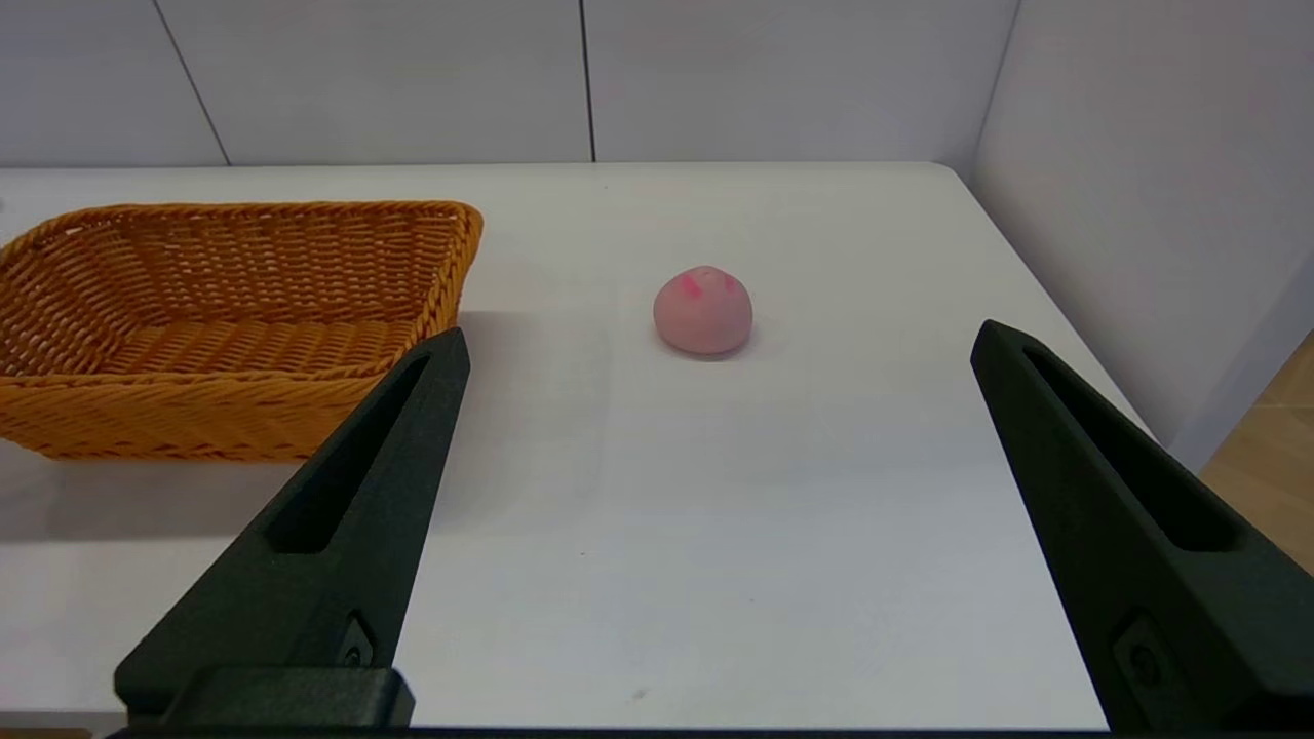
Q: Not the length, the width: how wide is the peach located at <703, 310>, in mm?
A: I'd say 62 millimetres.
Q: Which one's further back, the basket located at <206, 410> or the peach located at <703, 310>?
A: The peach is further.
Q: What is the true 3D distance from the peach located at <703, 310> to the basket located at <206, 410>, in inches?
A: It's about 10 inches.
